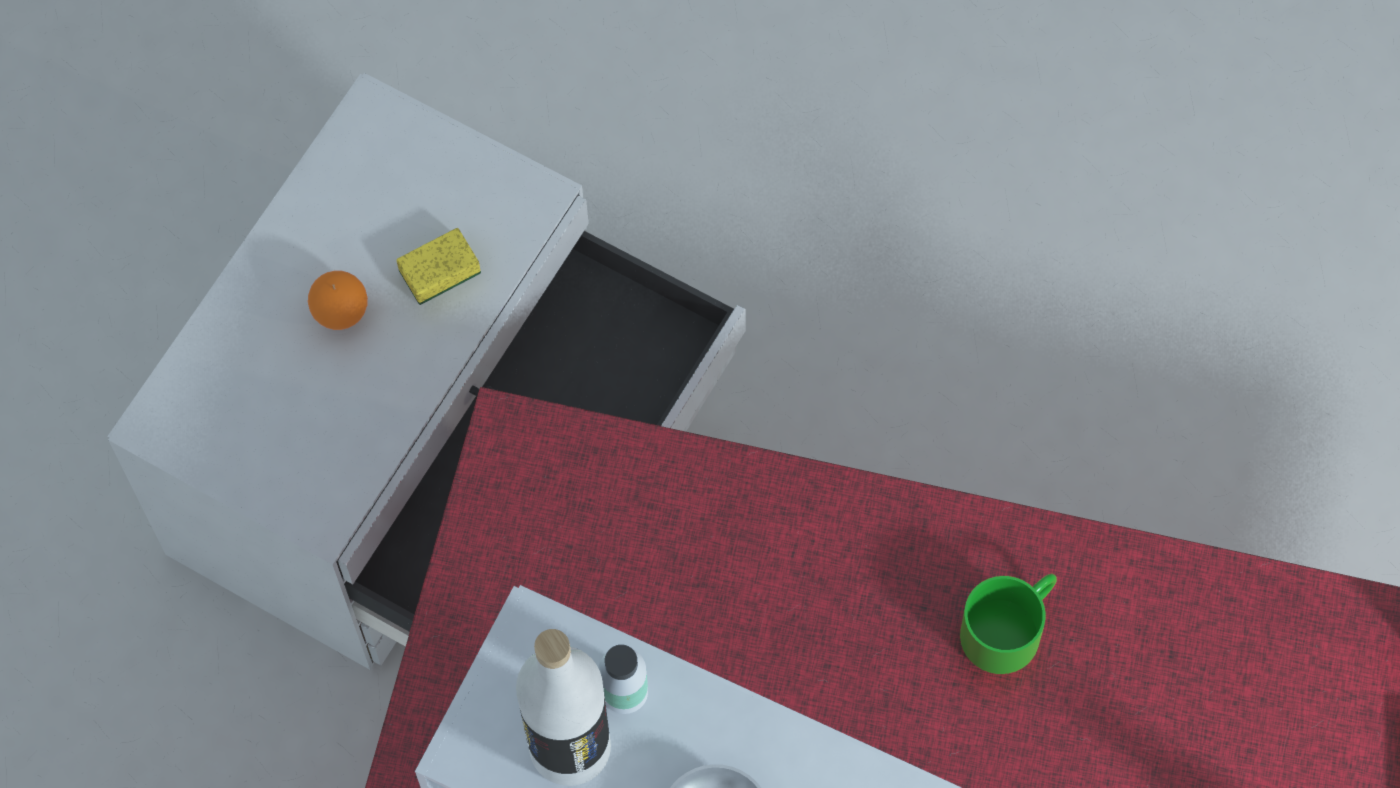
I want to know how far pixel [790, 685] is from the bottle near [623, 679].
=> 0.60 metres
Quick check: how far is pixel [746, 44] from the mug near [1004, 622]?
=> 1.25 metres
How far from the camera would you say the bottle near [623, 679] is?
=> 2.87 metres
